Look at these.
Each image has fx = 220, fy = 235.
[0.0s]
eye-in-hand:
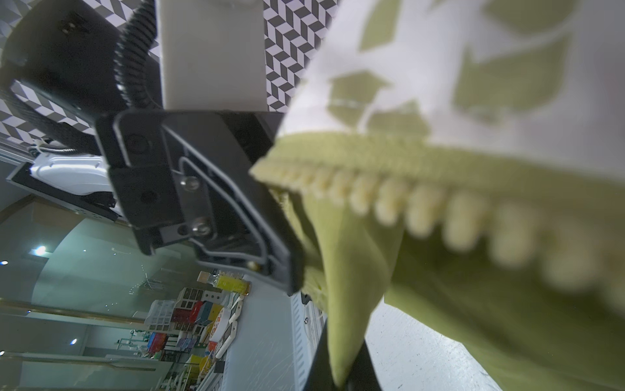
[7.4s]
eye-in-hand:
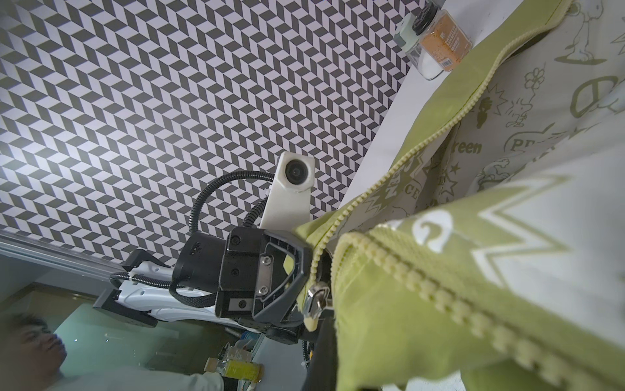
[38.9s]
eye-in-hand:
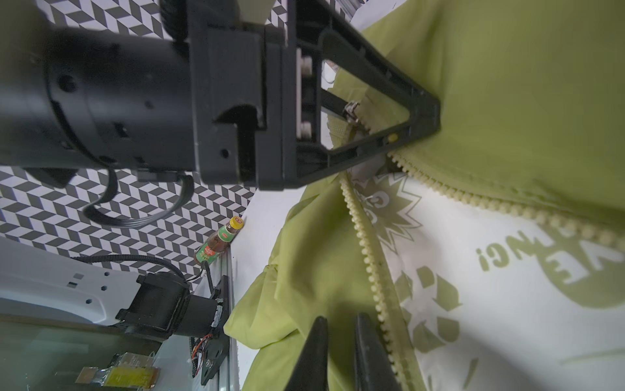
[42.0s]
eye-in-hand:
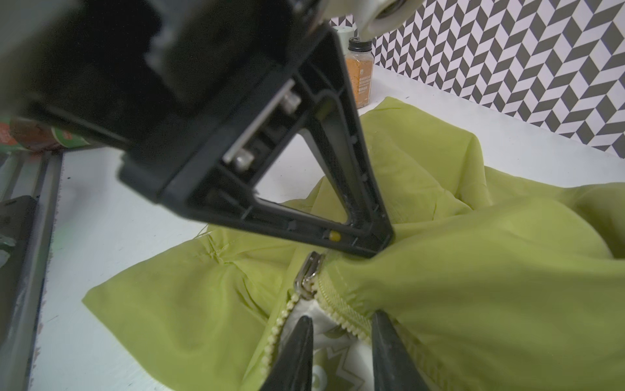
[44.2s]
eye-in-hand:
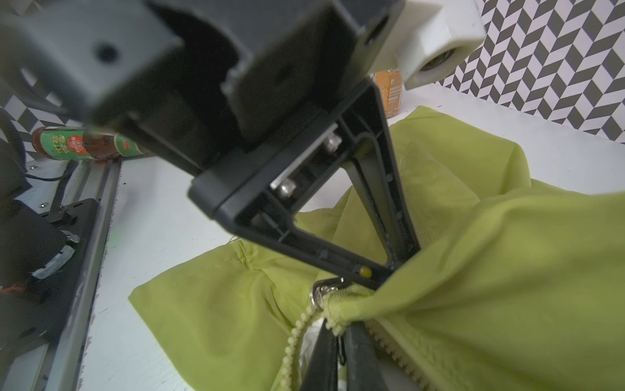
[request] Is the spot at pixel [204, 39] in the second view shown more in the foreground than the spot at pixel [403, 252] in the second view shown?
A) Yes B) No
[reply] B) No
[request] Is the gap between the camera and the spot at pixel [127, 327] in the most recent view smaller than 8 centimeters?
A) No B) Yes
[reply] A) No
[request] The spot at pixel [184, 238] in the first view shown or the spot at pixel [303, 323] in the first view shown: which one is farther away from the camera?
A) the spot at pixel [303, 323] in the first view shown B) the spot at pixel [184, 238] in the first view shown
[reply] A) the spot at pixel [303, 323] in the first view shown
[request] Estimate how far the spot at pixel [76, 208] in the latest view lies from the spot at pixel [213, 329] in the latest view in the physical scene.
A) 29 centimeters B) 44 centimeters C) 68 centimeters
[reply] A) 29 centimeters
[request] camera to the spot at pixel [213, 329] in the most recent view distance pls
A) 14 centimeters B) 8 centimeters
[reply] A) 14 centimeters
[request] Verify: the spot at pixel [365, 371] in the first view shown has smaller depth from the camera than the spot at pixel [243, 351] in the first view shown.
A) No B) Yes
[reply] B) Yes
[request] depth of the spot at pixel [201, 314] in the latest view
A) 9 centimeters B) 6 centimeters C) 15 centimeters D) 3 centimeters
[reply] C) 15 centimeters
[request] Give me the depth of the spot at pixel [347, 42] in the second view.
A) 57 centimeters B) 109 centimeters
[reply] A) 57 centimeters
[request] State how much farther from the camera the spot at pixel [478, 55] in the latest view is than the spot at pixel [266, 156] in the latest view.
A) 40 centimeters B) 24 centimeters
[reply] A) 40 centimeters
